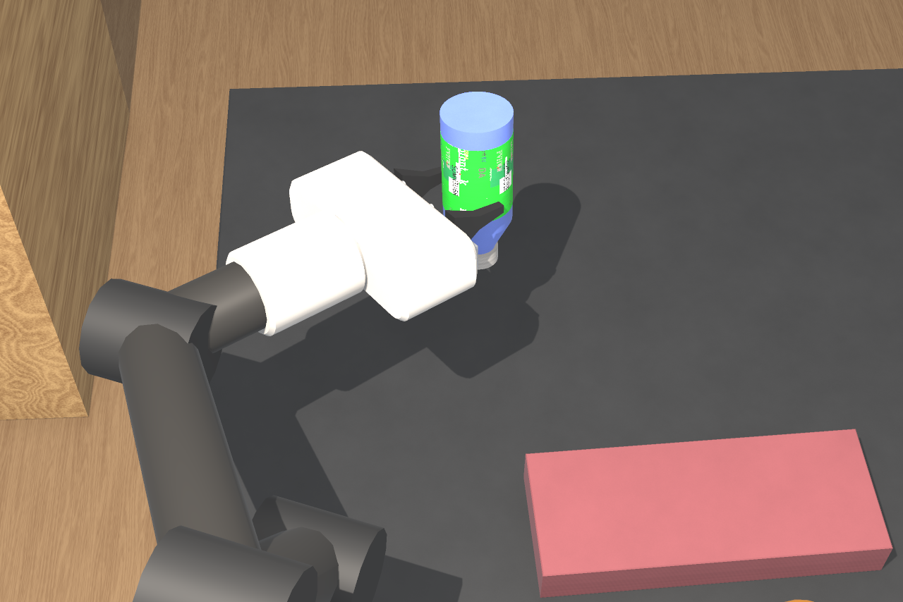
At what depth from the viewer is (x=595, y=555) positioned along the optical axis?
99.8 centimetres

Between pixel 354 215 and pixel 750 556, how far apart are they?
14.68 inches

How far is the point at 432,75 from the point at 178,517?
1781mm

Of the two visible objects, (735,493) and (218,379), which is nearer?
(735,493)

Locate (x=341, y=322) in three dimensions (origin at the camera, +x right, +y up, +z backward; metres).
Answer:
(-0.093, -0.018, -1.169)

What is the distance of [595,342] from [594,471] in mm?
150

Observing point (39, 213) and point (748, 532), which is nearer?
point (748, 532)

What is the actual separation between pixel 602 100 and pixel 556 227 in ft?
0.550

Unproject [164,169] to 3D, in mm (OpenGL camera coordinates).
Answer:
(-469, 215, -2278)

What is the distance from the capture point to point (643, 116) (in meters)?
1.317

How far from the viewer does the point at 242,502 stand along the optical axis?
73.1 cm

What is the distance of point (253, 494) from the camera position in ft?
3.506

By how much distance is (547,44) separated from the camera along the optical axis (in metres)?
2.461

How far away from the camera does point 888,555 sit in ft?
3.318

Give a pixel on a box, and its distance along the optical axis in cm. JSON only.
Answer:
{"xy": [702, 512], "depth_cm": 101.9}

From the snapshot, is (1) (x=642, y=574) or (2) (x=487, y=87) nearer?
(1) (x=642, y=574)

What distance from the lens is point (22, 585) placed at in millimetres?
1826

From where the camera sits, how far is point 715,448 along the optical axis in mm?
1052
